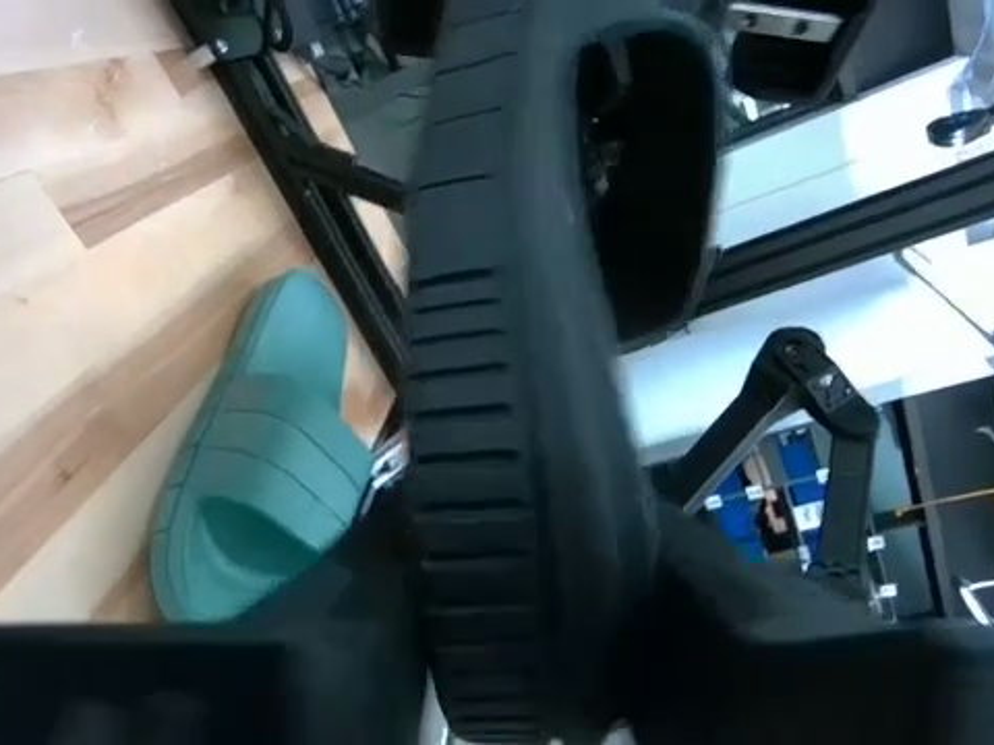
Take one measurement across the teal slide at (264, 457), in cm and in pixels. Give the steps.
Actual size ≈ 10.0 cm
Endpoints: (194, 425), (357, 501)
Size in the image = √((357 - 194)² + (501 - 425)²) = 180 px
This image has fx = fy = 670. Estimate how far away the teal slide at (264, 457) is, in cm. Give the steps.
Depth = focal length × actual size / size in the image = 670 × 10.0 / 180 = 37.2 cm
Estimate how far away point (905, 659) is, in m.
0.038
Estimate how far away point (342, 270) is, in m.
0.581
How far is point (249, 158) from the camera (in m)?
0.519
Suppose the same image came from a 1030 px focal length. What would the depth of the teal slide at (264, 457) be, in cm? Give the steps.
Depth = focal length × actual size / size in the image = 1030 × 10.0 / 180 = 57.2 cm
